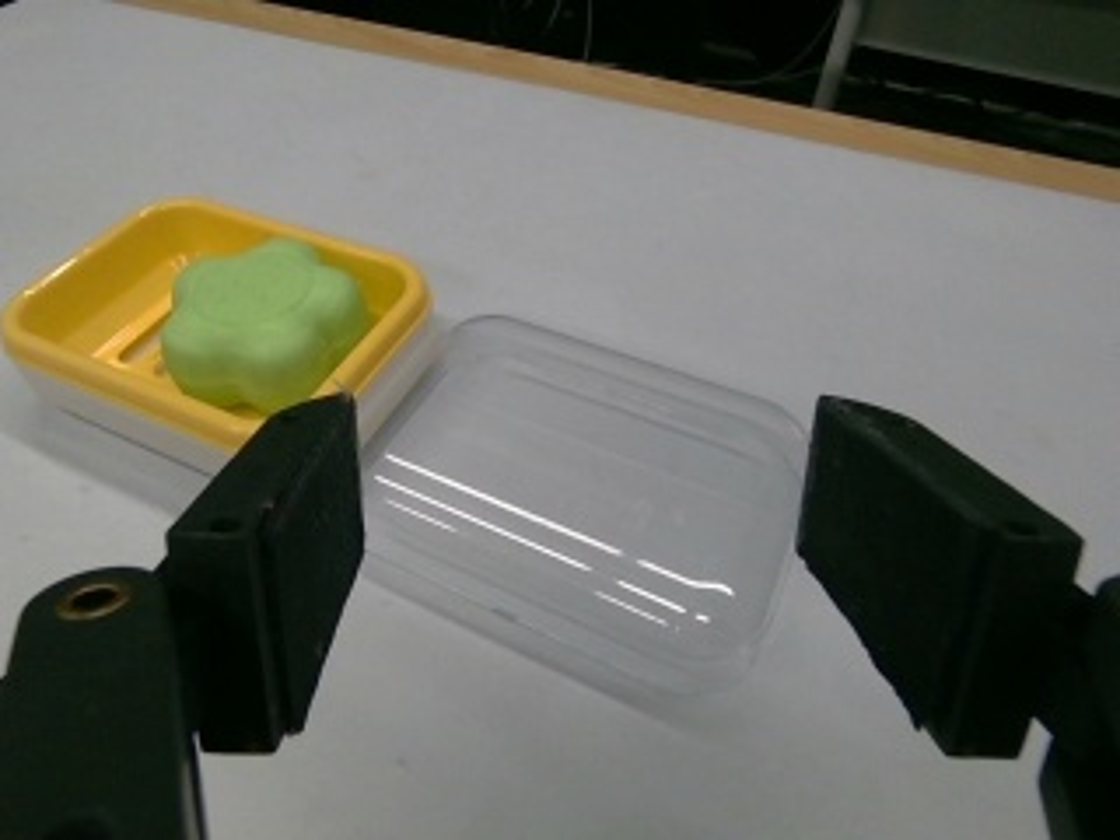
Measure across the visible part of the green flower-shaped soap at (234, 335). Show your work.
Real size ≈ 6.2 cm
Edges: (166, 354), (362, 301)
Size in the image = √((362 - 166)² + (354 - 301)²) = 203 px
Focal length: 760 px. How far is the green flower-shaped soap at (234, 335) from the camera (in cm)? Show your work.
Distance from the camera = focal length · real size / size in the image = 760 · 6.2 / 203 = 23.2 cm
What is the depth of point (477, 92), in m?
0.428
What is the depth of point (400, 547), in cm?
23.0
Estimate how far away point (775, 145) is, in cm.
38.6
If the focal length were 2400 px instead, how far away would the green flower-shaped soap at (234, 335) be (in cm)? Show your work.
Distance from the camera = focal length · real size / size in the image = 2400 · 6.2 / 203 = 73.3 cm
